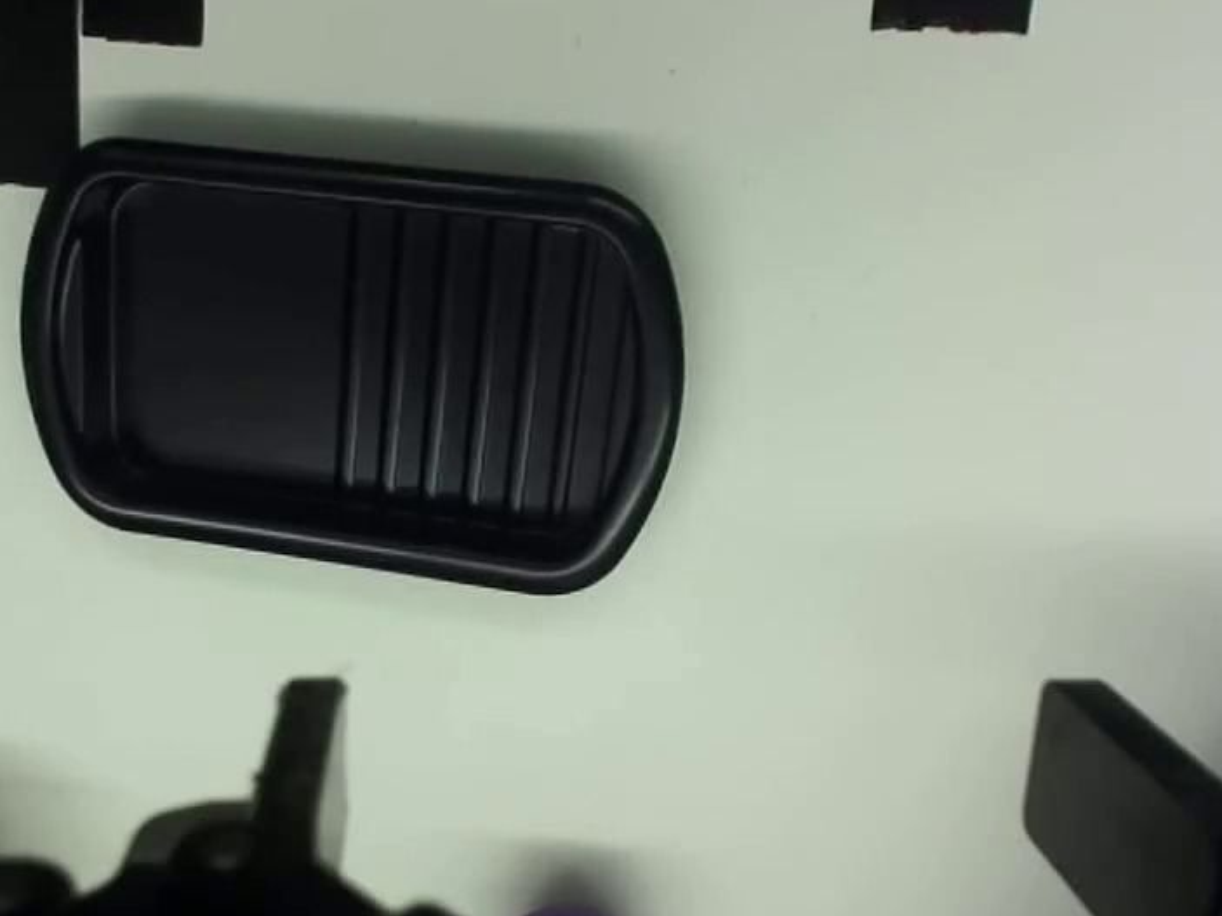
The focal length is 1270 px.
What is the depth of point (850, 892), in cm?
52.8
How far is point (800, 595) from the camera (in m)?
0.493
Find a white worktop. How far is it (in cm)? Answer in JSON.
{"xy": [795, 663], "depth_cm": 50.2}
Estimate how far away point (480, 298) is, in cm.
47.8
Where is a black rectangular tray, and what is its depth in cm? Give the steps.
Location: (232, 338)
Edge pixels: (21, 335), (684, 402)
Span in the image = sqrt((684 - 21)**2 + (402 - 335)**2) = 666 px
True span ~ 25.8 cm
Distance from the camera = focal length * true span / span in the image = 1270 * 25.8 / 666 = 49.2 cm
